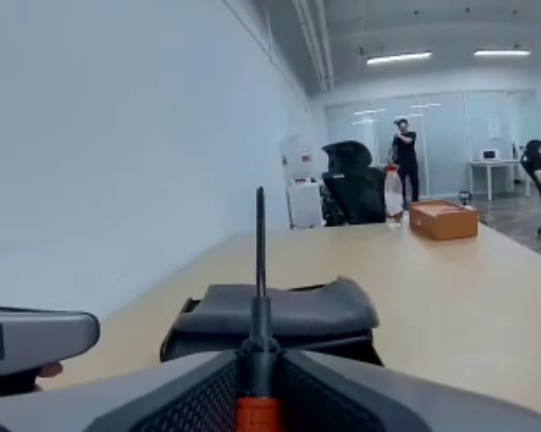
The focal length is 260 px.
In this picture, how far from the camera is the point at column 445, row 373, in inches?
10.3
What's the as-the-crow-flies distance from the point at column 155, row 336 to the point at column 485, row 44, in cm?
598.1
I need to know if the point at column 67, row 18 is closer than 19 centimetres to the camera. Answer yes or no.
No
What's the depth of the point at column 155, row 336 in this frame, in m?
0.445
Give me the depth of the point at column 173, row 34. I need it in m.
0.885
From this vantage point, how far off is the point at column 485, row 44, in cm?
344.0
